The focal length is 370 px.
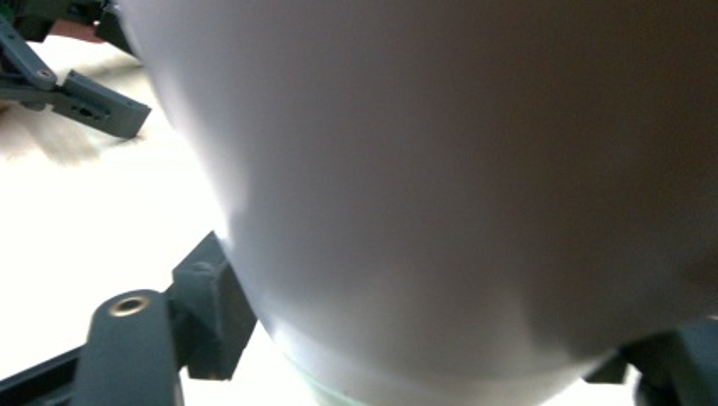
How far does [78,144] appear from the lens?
23.8 cm

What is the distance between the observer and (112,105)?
0.229m

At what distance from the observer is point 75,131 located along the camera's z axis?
0.814 ft

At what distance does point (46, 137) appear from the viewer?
0.788ft

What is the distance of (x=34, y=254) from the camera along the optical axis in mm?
180
